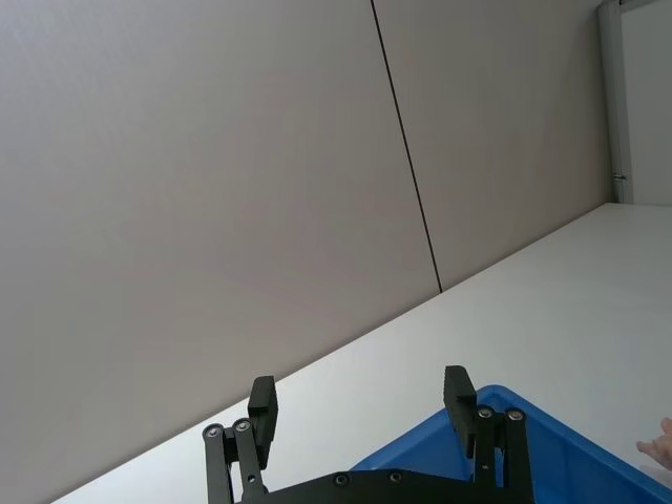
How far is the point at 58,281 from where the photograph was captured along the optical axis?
0.409 m

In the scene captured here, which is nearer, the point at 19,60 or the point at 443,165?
the point at 19,60

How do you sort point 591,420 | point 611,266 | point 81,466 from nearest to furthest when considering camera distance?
point 591,420
point 81,466
point 611,266

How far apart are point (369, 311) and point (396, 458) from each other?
318 mm

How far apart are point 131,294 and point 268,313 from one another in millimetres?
159

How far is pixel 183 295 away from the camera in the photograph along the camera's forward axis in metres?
0.468

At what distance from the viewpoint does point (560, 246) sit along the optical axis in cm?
69.4

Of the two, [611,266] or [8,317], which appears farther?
[611,266]

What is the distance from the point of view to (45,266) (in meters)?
0.402

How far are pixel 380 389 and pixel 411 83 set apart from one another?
407 millimetres

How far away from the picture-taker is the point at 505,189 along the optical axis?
685mm

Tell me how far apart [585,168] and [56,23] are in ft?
2.711

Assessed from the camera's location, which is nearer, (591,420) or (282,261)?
(591,420)

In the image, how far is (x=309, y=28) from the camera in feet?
1.644

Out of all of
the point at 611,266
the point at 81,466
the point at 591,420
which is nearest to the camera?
the point at 591,420

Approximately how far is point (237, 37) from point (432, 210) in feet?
1.150

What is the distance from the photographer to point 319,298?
55.3 centimetres

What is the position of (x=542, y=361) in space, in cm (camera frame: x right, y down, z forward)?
(21.6, 12.3, 43.5)

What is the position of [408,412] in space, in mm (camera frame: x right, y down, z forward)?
(72, 169, 418)

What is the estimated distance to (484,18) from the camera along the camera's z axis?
61.2 centimetres

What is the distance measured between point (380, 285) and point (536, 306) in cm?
20.8

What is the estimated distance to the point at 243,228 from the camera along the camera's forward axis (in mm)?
492

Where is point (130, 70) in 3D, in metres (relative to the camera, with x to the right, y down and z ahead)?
(-0.212, -0.179, 0.420)
